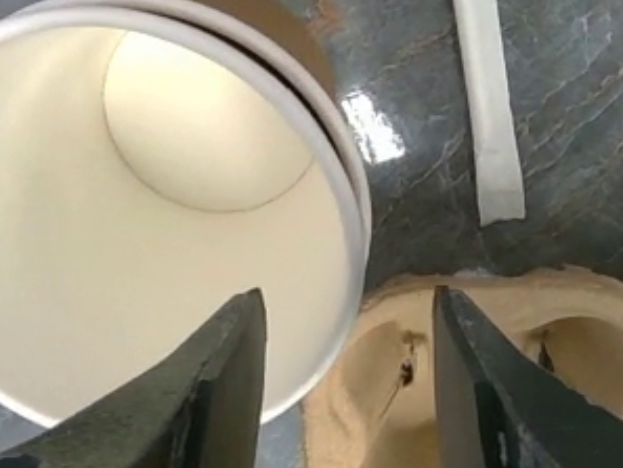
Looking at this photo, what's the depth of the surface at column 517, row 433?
About 8.3 cm.
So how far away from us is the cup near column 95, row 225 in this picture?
About 21.5 cm.
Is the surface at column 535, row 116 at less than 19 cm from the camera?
No.
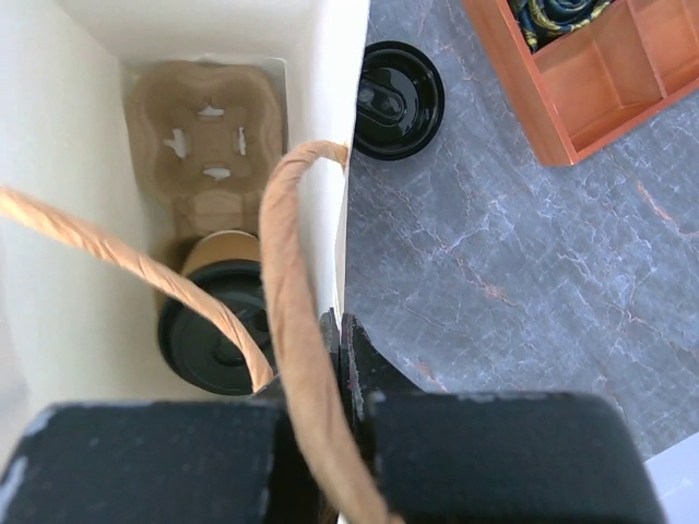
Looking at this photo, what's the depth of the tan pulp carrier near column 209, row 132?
About 27.4 cm.
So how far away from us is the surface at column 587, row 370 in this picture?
About 43.3 cm.
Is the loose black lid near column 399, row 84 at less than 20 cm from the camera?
No.
